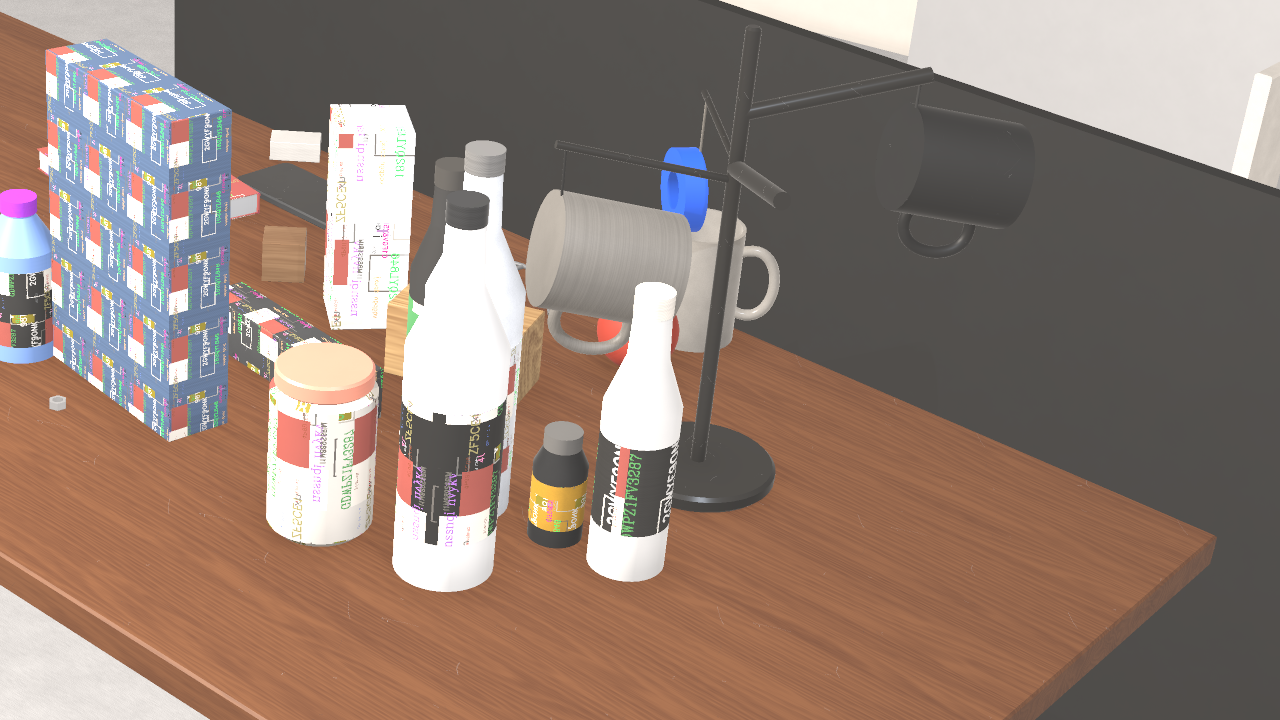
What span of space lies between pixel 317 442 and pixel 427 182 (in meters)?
1.175

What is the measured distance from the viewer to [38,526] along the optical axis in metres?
1.642

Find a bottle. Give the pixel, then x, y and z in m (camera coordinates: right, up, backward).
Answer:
(638, 447), at (-0.001, -0.064, -1.602)

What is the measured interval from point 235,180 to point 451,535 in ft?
2.358

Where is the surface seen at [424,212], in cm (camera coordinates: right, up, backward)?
(-21.9, 15.0, -222.0)

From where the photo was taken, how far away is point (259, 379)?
6.159 ft

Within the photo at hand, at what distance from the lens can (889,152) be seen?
1.734 metres

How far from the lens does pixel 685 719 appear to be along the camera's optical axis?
4.956ft

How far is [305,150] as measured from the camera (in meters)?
2.297

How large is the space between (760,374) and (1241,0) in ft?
8.891

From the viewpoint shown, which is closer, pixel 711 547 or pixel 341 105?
pixel 711 547

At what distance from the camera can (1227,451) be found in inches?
85.20

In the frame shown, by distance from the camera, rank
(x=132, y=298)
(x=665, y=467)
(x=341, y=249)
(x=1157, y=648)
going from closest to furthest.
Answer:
(x=665, y=467)
(x=132, y=298)
(x=341, y=249)
(x=1157, y=648)

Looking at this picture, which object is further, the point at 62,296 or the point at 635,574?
the point at 62,296

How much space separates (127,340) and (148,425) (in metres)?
0.072

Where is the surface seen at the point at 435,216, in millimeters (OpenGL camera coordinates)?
(-164, 115, -1756)

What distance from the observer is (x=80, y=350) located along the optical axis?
6.033 feet

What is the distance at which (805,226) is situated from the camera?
2401 mm

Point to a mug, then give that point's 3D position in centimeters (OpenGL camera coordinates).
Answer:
(602, 261), at (-2.8, 7.4, -164.5)
